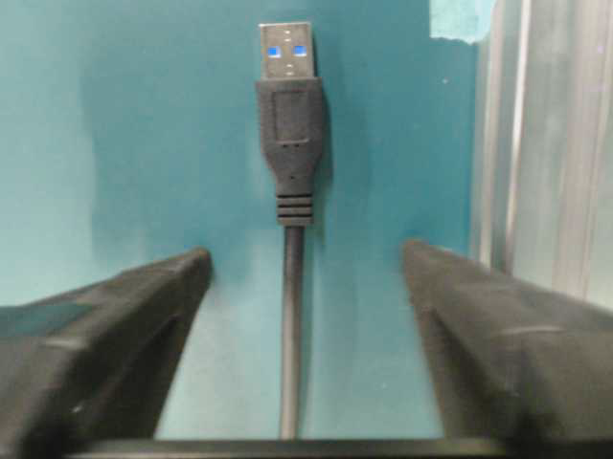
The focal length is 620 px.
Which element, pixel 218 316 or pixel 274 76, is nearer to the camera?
pixel 274 76

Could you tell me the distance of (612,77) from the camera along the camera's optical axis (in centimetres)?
13.1

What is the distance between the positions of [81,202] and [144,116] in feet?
0.094

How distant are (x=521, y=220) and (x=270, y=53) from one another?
7.0 cm

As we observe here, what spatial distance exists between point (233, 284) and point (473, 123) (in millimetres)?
77

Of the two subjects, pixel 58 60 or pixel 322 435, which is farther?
pixel 322 435

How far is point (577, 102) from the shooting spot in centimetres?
13.3

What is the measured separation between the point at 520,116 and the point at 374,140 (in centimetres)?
3.8

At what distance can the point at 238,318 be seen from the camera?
17.6 centimetres

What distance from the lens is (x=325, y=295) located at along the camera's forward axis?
0.571ft

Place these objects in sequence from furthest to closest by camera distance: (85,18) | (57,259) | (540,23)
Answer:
(57,259) → (85,18) → (540,23)

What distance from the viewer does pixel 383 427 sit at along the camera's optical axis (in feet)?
0.621

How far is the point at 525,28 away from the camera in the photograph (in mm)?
129

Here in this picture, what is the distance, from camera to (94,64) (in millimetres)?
151

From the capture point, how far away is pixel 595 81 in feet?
0.432

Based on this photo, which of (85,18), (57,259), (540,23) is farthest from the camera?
(57,259)

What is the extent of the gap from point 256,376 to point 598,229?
3.95 inches

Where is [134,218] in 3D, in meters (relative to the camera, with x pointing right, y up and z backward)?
(-0.045, 0.005, -0.165)

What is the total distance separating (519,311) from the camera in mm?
96

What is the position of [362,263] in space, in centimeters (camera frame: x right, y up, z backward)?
(1.6, -0.7, -17.1)

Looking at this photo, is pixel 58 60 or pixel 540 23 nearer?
pixel 540 23

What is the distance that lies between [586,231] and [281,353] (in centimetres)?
8.8

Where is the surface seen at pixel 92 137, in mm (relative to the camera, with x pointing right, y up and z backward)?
(-53, 26, -157)
